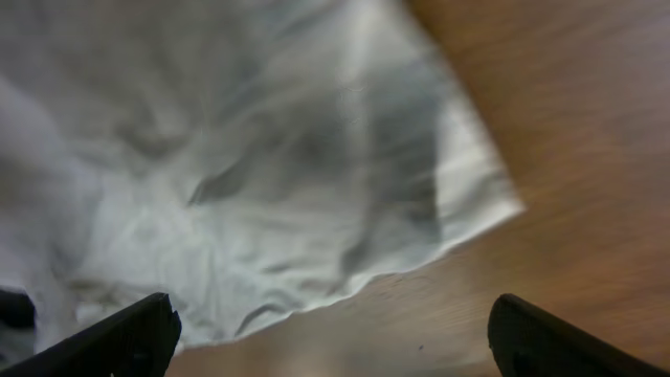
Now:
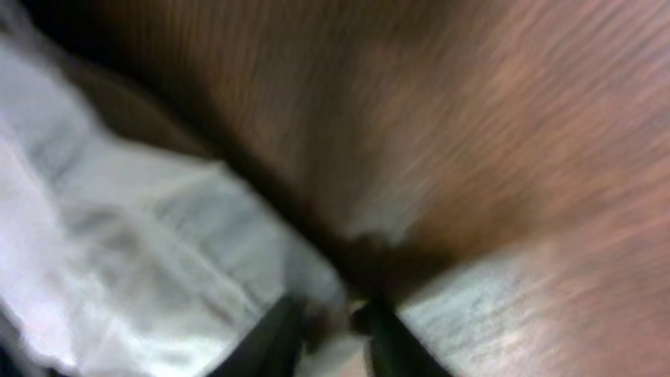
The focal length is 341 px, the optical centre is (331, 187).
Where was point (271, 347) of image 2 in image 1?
on the gripper
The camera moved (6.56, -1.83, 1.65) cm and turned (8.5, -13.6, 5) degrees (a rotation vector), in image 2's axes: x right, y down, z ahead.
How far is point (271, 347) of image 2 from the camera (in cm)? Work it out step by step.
Match in image 1: it moves with the camera, so can't triangulate
Estimated depth: about 6.3 cm
